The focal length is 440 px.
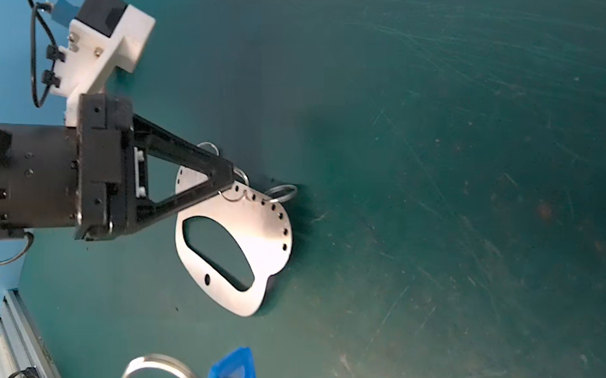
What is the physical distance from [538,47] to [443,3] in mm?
54

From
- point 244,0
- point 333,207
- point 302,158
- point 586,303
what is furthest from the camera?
point 244,0

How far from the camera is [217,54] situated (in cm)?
37.7

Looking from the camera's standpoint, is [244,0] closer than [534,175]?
No

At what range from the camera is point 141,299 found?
382mm

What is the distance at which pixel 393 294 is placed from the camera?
234 mm

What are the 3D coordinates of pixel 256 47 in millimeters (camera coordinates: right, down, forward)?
(-39, -107, 342)

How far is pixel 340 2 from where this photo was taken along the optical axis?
0.293m

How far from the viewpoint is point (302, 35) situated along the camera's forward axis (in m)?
0.311

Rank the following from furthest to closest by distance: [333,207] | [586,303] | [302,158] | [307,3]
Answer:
[307,3] > [302,158] > [333,207] > [586,303]

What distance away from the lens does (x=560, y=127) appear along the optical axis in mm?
203

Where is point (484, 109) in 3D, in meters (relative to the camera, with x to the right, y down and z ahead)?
(0.079, -0.036, 0.223)

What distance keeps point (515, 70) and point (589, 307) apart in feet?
0.308

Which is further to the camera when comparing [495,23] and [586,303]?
[495,23]

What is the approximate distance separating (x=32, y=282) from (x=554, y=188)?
2.126 feet

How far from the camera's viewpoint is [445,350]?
21.4cm

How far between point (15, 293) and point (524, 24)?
756 mm

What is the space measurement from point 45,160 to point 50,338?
0.401 m

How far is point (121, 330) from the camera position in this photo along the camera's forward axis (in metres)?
0.395

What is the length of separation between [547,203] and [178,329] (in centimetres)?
25.5

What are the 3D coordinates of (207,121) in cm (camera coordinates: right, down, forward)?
(-8.4, -5.6, 36.6)

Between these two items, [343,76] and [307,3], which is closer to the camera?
[343,76]

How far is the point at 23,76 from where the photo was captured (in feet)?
2.005
